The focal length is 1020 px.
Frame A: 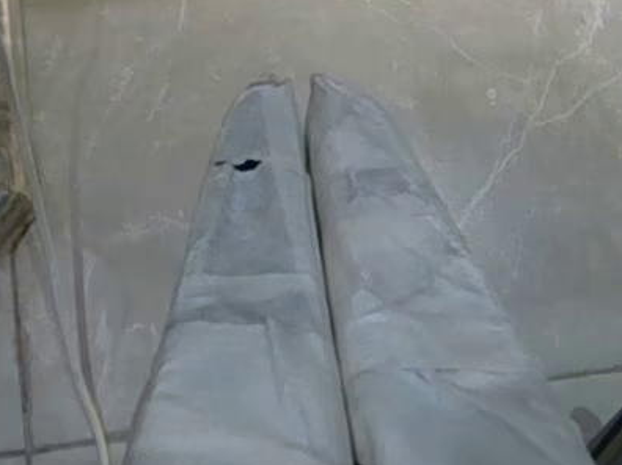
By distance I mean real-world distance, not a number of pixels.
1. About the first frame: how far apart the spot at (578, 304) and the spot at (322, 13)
Roughly 282 millimetres
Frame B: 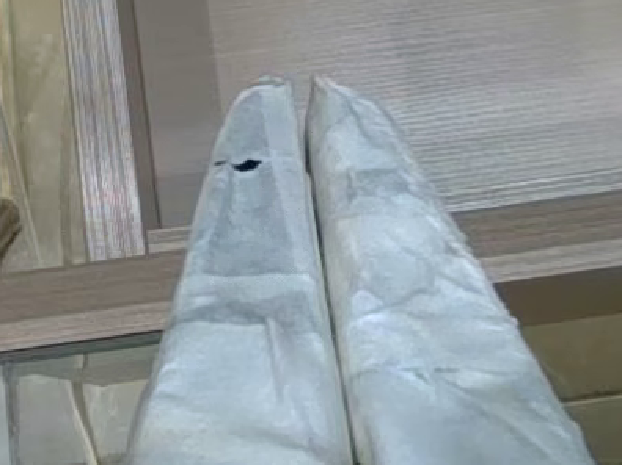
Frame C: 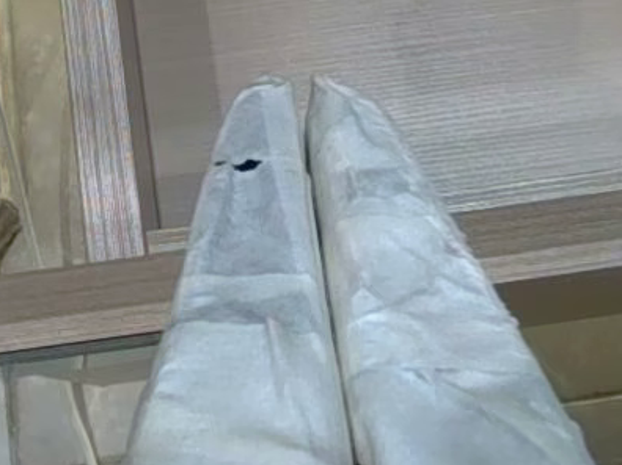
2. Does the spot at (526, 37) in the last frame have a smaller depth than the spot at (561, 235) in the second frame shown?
Nope
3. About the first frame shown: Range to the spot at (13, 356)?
Roughly 689 millimetres
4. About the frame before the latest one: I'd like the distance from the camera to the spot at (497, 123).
Roughly 440 millimetres
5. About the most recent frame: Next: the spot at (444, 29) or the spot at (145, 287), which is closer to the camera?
The spot at (145, 287)
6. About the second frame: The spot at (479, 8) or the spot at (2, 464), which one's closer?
The spot at (479, 8)
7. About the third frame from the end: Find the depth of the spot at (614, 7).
Roughly 798 millimetres
